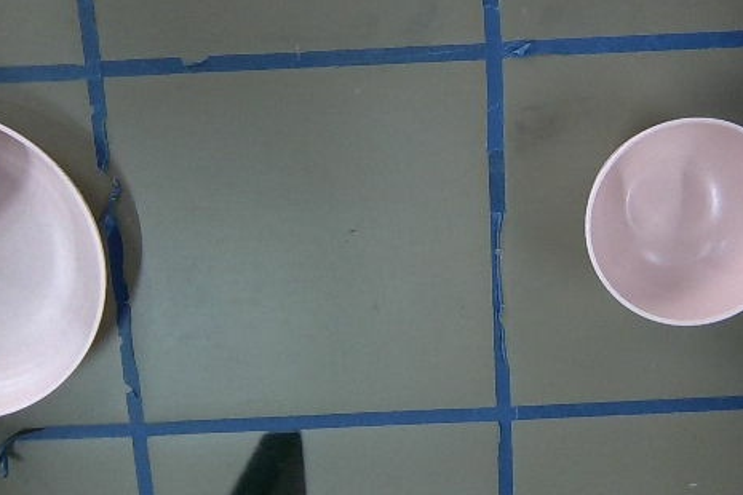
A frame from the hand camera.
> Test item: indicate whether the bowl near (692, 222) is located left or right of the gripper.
right
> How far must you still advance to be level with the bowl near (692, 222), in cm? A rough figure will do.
30 cm
